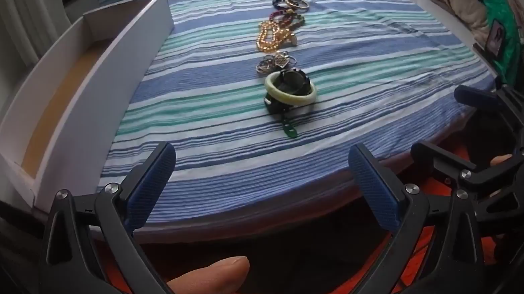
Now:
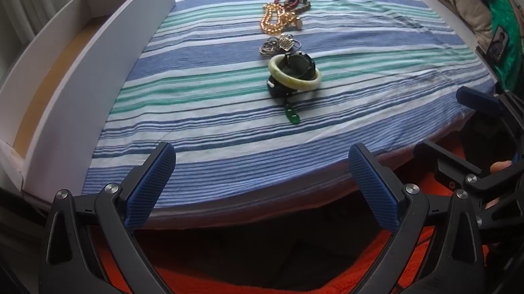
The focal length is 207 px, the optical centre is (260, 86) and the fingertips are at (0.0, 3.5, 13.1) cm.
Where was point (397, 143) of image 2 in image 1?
[395, 150]
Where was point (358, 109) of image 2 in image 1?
[355, 120]
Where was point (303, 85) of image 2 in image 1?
[299, 101]
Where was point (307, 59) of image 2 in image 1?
[301, 75]
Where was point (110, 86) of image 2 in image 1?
[115, 108]
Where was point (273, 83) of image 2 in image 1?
[270, 100]
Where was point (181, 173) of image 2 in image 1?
[186, 189]
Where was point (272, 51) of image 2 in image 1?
[268, 69]
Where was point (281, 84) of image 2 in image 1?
[278, 101]
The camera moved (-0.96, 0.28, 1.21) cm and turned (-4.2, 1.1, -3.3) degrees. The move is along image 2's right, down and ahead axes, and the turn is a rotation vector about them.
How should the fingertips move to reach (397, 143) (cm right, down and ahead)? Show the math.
Match in image 1: (395, 150)
Lens distortion: too large to triangulate
Estimated depth: about 22.4 cm
Right of the camera: about 18.2 cm
Down from the camera: about 7.7 cm
From the fingertips = (right, down, depth) - fingertips = (18.2, 7.7, 22.4) - (0.0, 3.5, 13.1) = (18.2, 4.2, 9.3) cm
If I closed now, would that point be between the fingertips? no
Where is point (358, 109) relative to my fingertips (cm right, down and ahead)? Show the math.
Match in image 1: (355, 120)
Lens distortion: too large to triangulate
Estimated depth: about 26.7 cm
Right of the camera: about 13.9 cm
Down from the camera: about 3.4 cm
From the fingertips = (right, down, depth) - fingertips = (13.9, 3.4, 26.7) - (0.0, 3.5, 13.1) = (13.9, -0.1, 13.6) cm
If I closed now, would that point be between the fingertips? no
